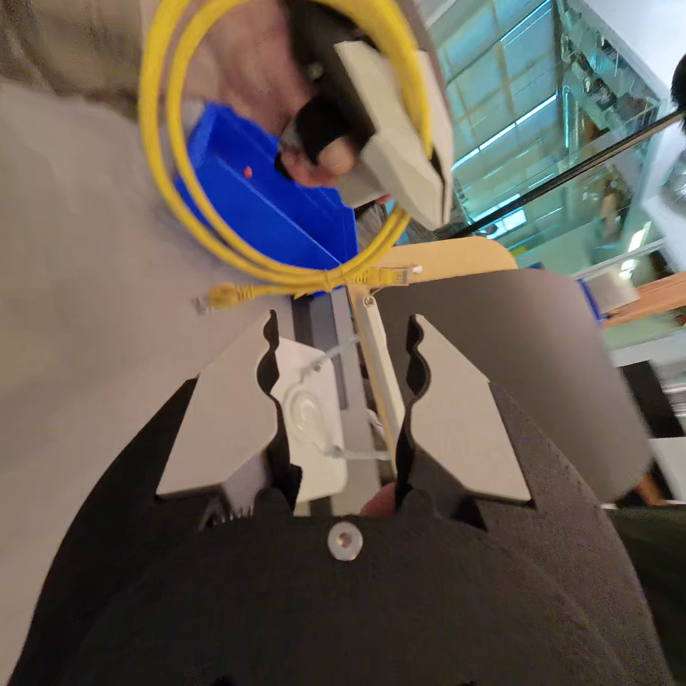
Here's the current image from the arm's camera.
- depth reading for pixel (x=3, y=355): 0.210 metres
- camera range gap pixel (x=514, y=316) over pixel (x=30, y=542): 0.176 metres
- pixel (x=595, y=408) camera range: 0.361 metres
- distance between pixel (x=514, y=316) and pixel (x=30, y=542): 0.490 metres
